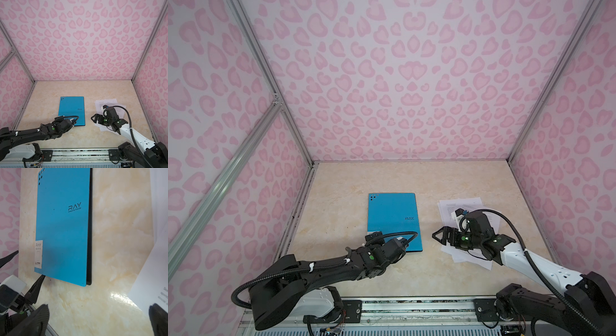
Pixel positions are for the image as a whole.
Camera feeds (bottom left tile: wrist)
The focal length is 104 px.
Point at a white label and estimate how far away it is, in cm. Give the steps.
Pixel: (38, 253)
Endpoints: (38, 267), (38, 240)
Span in the image = 267 - 240 = 27 px
Physical span ≈ 8.2 cm
Distance from the camera = focal length * physical span / span in the image = 104 * 8.2 / 27 = 31.6 cm
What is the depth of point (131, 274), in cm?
15.5
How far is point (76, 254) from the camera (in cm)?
22.5
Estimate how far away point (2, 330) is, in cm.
33.0
